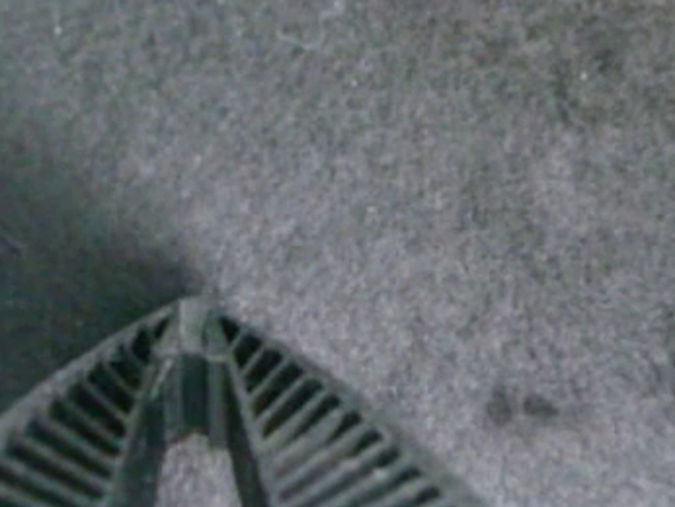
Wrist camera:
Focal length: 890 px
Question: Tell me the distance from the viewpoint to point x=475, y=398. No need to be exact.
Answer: Approximately 13 centimetres.

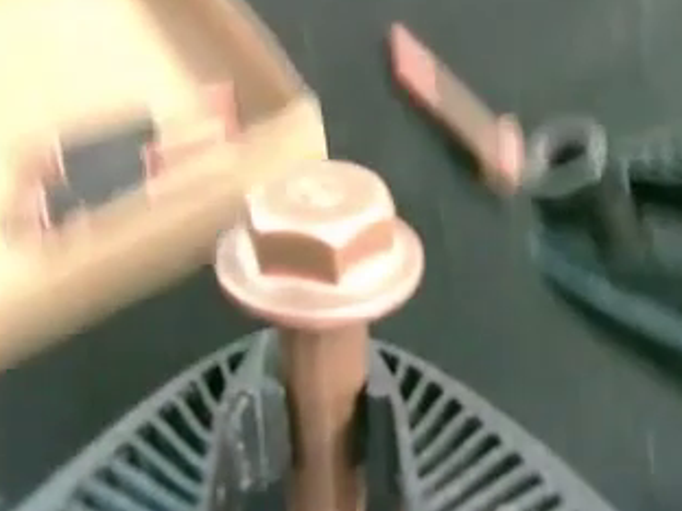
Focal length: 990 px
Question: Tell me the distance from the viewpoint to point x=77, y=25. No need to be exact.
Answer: Approximately 43 centimetres.

